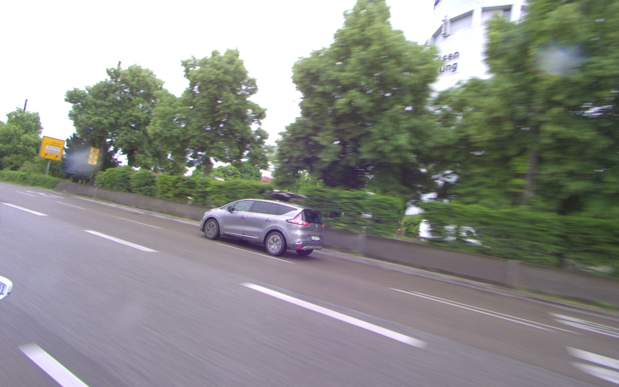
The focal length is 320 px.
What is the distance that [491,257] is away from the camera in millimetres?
10999

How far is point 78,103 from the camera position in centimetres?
2307

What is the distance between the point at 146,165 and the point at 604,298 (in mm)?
26884

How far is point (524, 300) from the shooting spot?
9069 millimetres

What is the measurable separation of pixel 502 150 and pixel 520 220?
2.97 metres

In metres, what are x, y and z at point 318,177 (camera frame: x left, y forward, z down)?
(-0.36, 15.70, -1.18)

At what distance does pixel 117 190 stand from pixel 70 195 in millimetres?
4462

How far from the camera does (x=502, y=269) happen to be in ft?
32.9

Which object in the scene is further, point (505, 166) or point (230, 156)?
point (230, 156)

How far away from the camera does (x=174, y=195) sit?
19109 millimetres

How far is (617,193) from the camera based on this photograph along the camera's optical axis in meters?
9.79

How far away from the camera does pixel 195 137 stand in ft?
64.4

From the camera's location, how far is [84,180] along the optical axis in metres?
27.6

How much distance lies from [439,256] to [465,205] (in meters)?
3.25

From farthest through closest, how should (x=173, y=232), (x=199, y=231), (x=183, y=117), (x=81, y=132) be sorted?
1. (x=81, y=132)
2. (x=183, y=117)
3. (x=199, y=231)
4. (x=173, y=232)

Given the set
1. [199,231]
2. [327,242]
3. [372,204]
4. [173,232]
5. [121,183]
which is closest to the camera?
[327,242]

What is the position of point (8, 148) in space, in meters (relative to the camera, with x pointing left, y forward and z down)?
(37.94, 39.91, -6.48)

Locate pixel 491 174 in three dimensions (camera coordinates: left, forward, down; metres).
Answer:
(-7.09, 12.51, -1.06)

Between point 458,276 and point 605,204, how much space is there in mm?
4923

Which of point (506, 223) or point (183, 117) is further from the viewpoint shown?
point (183, 117)

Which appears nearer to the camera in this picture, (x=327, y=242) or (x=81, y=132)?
(x=327, y=242)

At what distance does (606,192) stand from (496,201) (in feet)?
10.0

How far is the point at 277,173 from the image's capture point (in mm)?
17088
